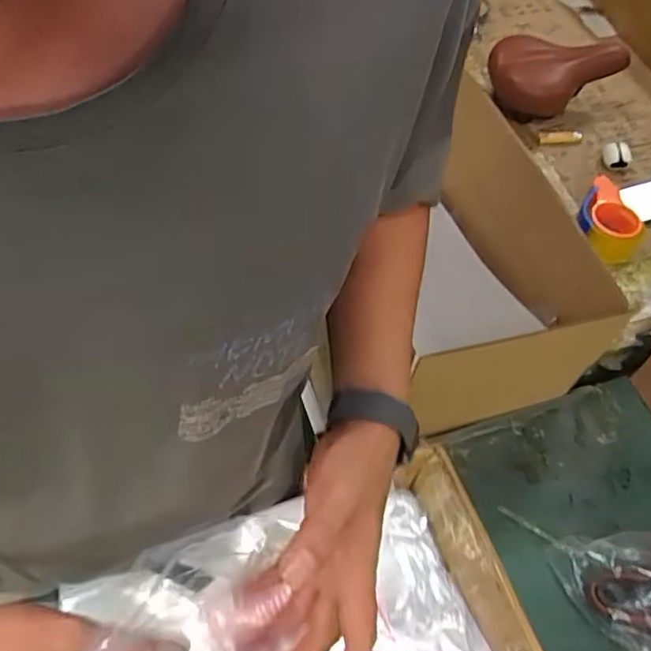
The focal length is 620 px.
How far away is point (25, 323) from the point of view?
0.765 feet

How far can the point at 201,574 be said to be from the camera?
62.3cm

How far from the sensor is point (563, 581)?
2.486 ft

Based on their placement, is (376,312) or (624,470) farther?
(624,470)

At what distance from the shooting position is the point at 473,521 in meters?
0.60

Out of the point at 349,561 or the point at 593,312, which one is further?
the point at 593,312

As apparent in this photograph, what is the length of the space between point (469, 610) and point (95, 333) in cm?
54.9

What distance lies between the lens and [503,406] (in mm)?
820

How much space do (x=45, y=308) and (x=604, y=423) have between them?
33.65 inches

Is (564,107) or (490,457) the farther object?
(564,107)

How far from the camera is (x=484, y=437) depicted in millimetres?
861

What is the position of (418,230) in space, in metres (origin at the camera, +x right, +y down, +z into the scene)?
(0.074, -0.076, 0.496)

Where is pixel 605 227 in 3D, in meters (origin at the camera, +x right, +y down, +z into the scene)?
(0.450, -0.157, 0.999)

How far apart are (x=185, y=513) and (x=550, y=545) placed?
54.0 cm

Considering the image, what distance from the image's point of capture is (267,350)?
1.036 ft

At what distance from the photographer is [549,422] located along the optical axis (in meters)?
0.91

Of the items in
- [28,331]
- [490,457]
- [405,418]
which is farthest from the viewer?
[490,457]

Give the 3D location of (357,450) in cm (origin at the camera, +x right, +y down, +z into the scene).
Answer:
(2.1, 8.0, 39.6)

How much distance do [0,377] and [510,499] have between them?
2.413 ft

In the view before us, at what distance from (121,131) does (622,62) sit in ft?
3.99

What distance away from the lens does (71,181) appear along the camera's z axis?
0.20m

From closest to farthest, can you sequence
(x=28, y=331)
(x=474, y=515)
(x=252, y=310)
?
(x=28, y=331) → (x=252, y=310) → (x=474, y=515)

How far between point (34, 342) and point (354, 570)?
24.2cm
